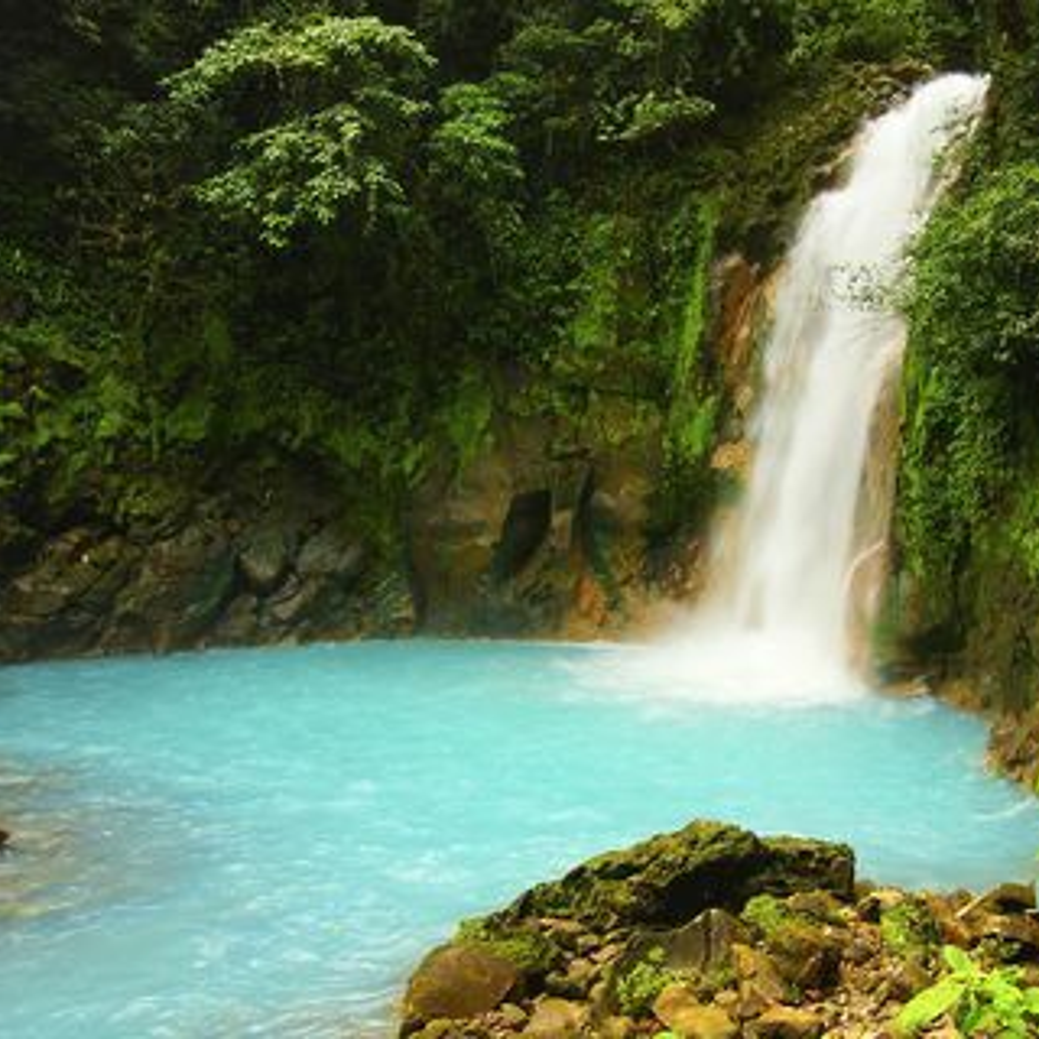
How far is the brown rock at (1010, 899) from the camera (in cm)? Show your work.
Edges: (984, 897), (1036, 897)
Real size ≈ 21.9 cm
Apparent size = 1036 − 984 = 52 px
Focal length ≈ 1200 px
Depth = focal length × real size / apparent size = 1200 × 21.9 / 52 = 505.4 cm
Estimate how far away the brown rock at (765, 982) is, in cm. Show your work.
Edges: (739, 944), (775, 1008)
Real size ≈ 26.8 cm
Apparent size = √((775 − 739)² + (1008 − 944)²) = 73 px
Depth = focal length × real size / apparent size = 1200 × 26.8 / 73 = 440.5 cm
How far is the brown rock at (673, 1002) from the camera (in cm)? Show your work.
Edges: (655, 1017), (691, 988)
Real size ≈ 16.6 cm
Apparent size = √((691 − 655)² + (1017 − 988)²) = 46 px
Depth = focal length × real size / apparent size = 1200 × 16.6 / 46 = 433.0 cm
